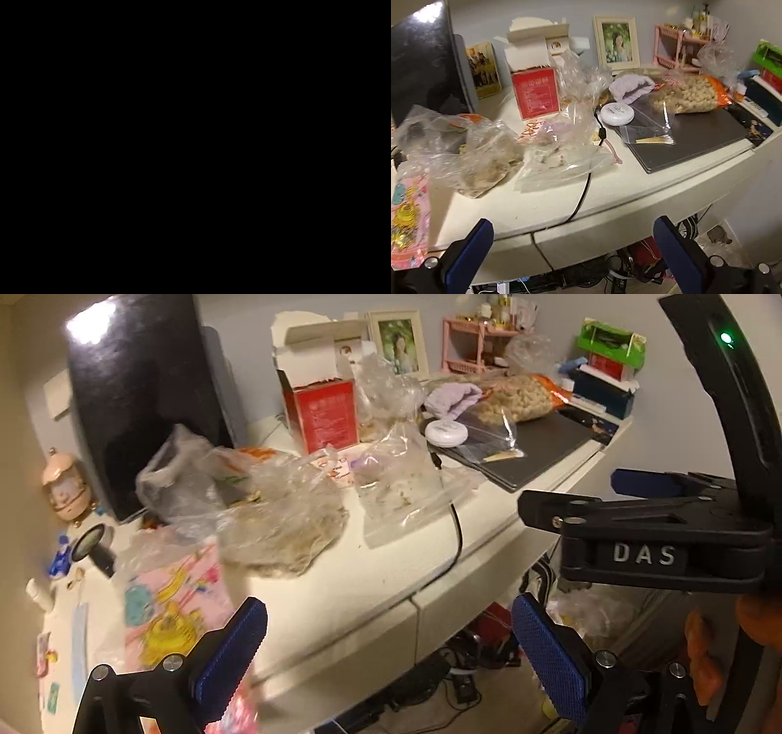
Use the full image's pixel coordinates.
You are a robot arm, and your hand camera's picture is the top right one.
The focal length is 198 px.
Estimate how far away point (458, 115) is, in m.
0.340
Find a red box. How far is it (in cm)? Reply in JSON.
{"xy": [535, 91], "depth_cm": 45.3}
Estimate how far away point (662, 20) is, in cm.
63.4
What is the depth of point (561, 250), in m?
0.332
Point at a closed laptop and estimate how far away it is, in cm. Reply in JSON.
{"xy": [687, 137], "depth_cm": 36.6}
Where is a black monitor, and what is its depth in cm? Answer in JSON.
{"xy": [419, 62], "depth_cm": 30.9}
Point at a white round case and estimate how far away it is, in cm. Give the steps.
Position in the image: (618, 113)
Edge pixels: (599, 114), (634, 114)
Apparent size = 634 - 599 = 35 px
Physical size ~ 7.5 cm
Distance = focal length * physical size / apparent size = 198 * 7.5 / 35 = 42.4 cm
